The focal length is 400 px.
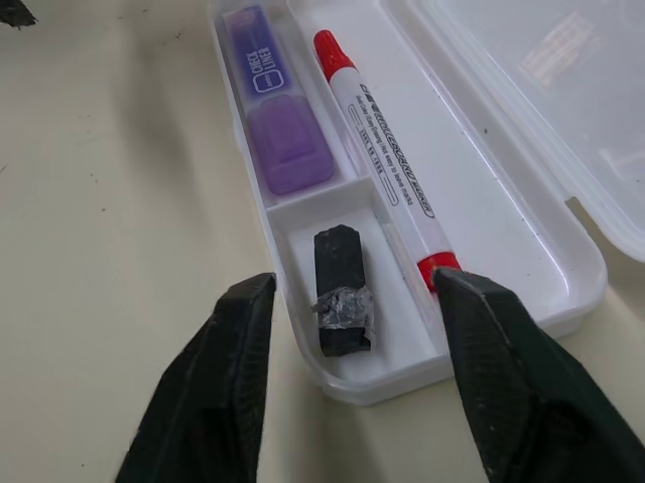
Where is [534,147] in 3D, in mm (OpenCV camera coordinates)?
(77, -34, 141)

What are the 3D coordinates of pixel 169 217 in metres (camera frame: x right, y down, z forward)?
(-0.058, -0.009, 0.153)

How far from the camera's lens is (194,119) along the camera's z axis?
0.176 metres

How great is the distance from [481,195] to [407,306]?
49 millimetres

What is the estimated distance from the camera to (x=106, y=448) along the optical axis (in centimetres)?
11.6

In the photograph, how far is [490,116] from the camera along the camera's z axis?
0.492 feet

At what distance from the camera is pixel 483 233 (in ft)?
0.436

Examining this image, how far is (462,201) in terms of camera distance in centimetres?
14.0

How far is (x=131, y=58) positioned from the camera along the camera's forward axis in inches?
7.90

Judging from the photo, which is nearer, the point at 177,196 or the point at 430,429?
the point at 430,429

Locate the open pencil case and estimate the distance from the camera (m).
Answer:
(333, 262), 0.122 m

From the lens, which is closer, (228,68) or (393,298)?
(393,298)

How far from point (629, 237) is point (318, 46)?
139 millimetres

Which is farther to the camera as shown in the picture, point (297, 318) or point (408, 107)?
point (408, 107)

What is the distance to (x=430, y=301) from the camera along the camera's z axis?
0.121m

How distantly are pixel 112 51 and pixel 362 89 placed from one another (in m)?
0.141

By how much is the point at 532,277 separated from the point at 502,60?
95mm

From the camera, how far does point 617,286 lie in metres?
0.118
